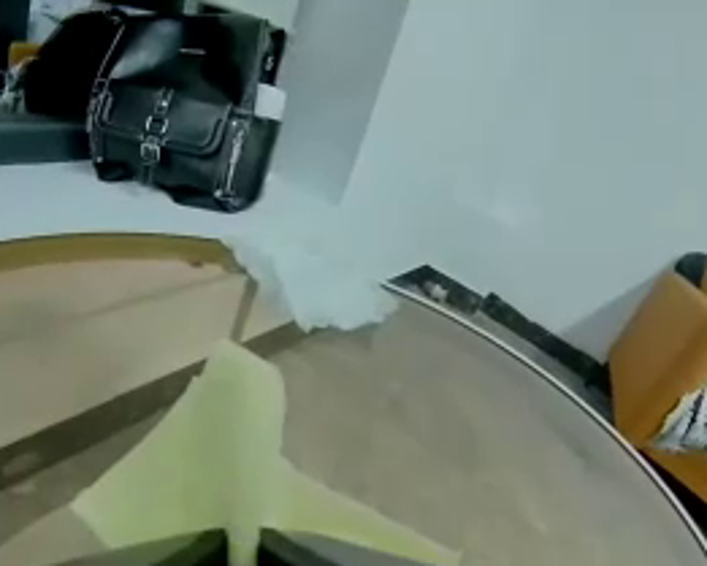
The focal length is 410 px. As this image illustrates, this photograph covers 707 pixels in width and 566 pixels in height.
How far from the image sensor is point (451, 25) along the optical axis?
85.4cm

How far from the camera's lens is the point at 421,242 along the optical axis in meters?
1.514

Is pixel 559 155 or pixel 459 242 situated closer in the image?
pixel 559 155

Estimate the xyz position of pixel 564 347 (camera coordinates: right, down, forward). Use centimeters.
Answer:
(87.1, 24.5, 166.5)

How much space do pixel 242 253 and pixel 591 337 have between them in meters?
1.703

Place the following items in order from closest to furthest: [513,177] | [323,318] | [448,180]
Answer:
[323,318]
[448,180]
[513,177]

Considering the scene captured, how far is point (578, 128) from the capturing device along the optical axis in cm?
146.9

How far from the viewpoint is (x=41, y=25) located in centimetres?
263.3

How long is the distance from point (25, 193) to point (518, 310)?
172.7 cm

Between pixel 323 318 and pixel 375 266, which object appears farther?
pixel 375 266

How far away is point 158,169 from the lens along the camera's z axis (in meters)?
0.530

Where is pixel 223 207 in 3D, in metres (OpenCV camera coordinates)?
(-0.183, -0.113, 0.569)

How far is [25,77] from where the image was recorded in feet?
1.943

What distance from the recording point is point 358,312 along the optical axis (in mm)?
280

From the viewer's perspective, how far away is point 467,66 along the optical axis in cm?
103.9

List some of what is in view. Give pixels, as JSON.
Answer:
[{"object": "sheet", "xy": [209, 453]}]

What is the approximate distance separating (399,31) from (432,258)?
3.847ft

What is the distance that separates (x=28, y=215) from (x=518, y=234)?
5.377 ft
